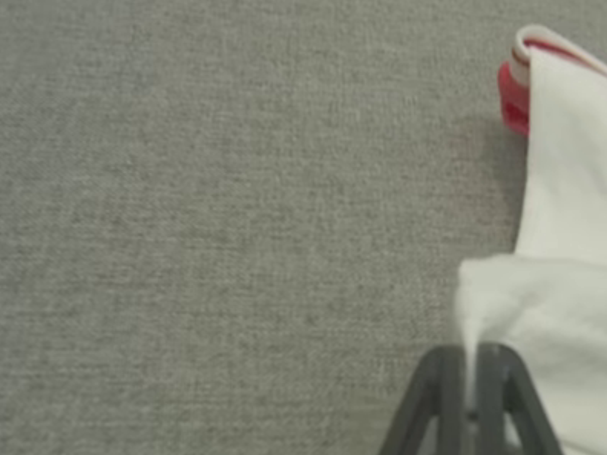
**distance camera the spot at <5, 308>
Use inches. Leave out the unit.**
5.8

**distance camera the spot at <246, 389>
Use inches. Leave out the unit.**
5.3

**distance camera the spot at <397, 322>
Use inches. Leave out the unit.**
5.7

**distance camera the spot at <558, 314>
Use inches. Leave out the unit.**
4.5

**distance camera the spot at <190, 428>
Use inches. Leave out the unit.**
5.1

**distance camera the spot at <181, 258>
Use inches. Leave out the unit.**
6.2

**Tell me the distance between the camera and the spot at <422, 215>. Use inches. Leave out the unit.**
6.6

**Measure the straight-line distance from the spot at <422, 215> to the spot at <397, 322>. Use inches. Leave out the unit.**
1.3

